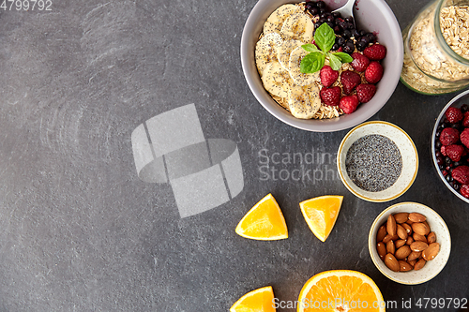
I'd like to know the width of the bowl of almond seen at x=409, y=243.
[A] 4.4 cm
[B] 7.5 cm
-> B
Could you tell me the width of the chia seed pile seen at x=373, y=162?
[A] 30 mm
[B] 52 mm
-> B
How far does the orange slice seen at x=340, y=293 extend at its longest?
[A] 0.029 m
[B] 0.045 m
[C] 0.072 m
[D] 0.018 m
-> C
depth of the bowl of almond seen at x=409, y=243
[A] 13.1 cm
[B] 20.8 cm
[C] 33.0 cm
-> C
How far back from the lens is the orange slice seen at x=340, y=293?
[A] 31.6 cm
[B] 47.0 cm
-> A
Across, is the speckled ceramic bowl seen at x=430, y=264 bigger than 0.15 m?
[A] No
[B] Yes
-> A
